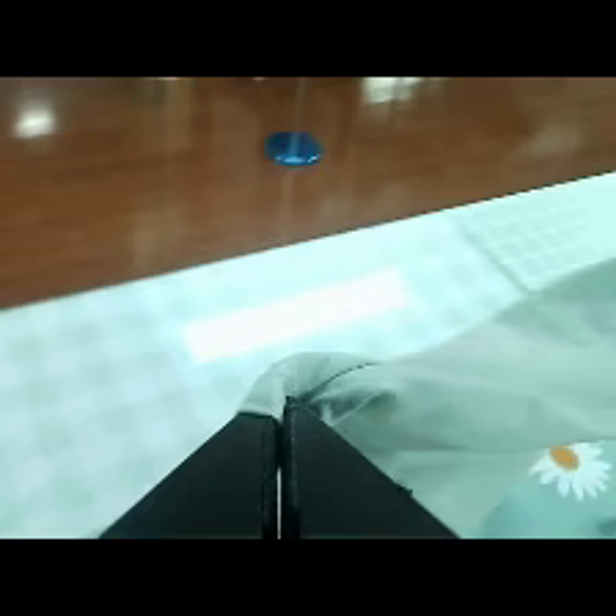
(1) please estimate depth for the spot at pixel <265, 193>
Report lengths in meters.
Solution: 1.203
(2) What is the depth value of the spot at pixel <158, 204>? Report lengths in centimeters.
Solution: 113.0
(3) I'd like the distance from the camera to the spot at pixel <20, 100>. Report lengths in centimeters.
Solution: 130.7
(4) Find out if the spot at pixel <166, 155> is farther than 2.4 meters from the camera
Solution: no
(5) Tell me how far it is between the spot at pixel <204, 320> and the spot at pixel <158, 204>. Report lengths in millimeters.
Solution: 272
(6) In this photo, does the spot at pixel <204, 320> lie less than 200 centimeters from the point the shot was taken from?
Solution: yes
